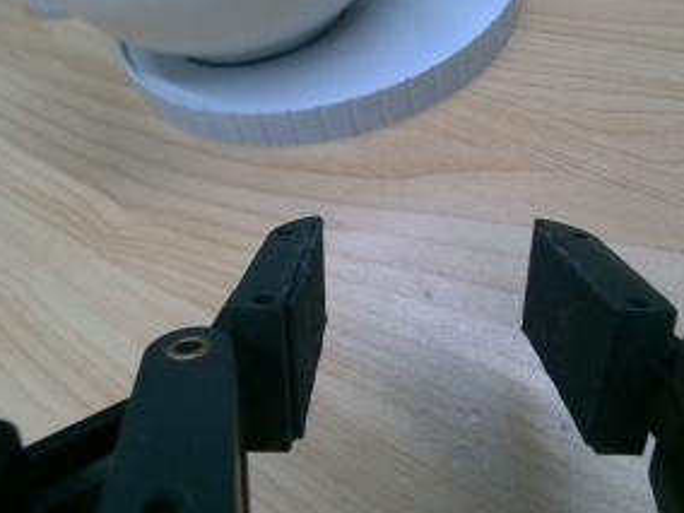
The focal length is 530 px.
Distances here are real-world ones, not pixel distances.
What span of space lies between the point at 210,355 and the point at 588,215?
0.381 feet

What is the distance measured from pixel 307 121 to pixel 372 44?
0.039 m

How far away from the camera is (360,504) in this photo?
116mm

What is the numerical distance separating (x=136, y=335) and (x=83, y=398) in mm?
20

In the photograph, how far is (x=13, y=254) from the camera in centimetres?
18.1

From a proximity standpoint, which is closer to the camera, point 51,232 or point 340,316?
point 340,316

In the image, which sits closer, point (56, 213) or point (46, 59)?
point (56, 213)

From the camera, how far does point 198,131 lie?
19.3 centimetres

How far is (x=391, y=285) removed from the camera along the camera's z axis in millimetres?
144

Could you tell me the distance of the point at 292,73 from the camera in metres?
0.182

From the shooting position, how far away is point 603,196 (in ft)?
0.476

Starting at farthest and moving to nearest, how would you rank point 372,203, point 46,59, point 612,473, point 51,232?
1. point 46,59
2. point 51,232
3. point 372,203
4. point 612,473

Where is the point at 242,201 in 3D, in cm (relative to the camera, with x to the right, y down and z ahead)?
(-3.2, -1.8, 17.3)

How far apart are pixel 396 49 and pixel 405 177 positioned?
0.159 ft

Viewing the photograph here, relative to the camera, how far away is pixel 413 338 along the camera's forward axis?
13.4 cm

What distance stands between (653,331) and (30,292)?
17.2cm

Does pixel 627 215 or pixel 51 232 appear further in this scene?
pixel 51 232

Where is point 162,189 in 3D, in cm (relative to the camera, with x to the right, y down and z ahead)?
(-6.1, -2.3, 18.4)

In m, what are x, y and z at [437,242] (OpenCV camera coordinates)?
(0.027, -0.004, 0.148)

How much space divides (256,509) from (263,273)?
0.212 feet

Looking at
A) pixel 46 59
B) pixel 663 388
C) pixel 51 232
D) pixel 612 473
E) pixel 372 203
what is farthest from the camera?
pixel 46 59

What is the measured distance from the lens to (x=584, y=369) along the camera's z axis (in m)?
0.077

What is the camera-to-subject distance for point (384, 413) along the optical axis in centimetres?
12.5
